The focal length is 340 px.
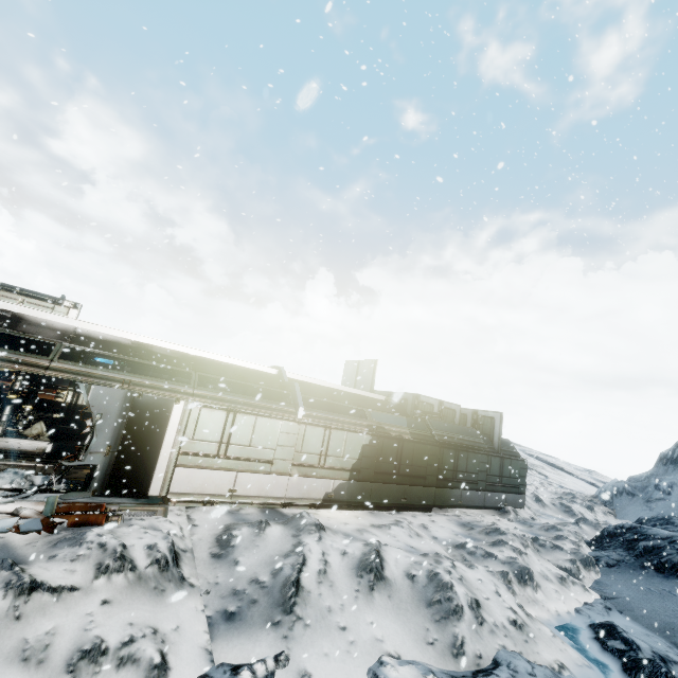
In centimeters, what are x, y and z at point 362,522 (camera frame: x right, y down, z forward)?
(81, 628, 1159)

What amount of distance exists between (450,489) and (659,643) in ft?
24.4

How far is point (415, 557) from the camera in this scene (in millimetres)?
9328

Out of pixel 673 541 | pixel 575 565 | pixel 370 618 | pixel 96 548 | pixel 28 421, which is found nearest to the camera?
pixel 96 548

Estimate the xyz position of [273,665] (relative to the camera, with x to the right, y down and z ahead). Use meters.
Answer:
(-1.07, 5.34, 5.54)

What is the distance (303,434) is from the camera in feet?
38.9

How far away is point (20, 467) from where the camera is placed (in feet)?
36.2

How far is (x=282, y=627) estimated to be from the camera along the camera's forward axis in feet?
20.5

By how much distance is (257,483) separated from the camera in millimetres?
10883

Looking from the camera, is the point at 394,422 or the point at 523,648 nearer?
the point at 523,648

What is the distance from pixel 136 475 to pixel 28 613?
4.49m

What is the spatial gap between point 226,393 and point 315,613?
6667 mm

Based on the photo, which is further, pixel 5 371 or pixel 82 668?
pixel 5 371

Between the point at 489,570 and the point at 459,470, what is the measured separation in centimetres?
661

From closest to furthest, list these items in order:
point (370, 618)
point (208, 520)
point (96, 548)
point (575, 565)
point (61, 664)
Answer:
point (61, 664)
point (96, 548)
point (370, 618)
point (208, 520)
point (575, 565)

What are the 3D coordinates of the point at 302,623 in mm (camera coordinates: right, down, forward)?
(-689, 5362, 6391)

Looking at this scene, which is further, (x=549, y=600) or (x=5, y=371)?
(x=5, y=371)

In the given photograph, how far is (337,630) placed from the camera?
648 centimetres

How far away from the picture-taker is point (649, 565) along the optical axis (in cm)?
1316

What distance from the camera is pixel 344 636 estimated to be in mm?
6418

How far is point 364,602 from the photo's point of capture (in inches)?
290

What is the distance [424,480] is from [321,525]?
6.95 m

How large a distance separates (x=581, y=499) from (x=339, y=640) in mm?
26479
